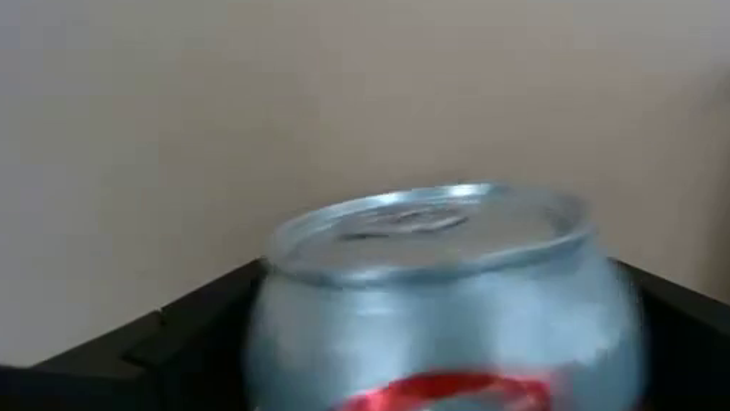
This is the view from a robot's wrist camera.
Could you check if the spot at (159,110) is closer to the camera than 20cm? yes
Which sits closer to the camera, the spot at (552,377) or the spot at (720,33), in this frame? the spot at (552,377)
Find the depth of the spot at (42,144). roughly 9.7cm
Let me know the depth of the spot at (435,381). roughly 6.2cm
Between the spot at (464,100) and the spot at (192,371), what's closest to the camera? the spot at (192,371)
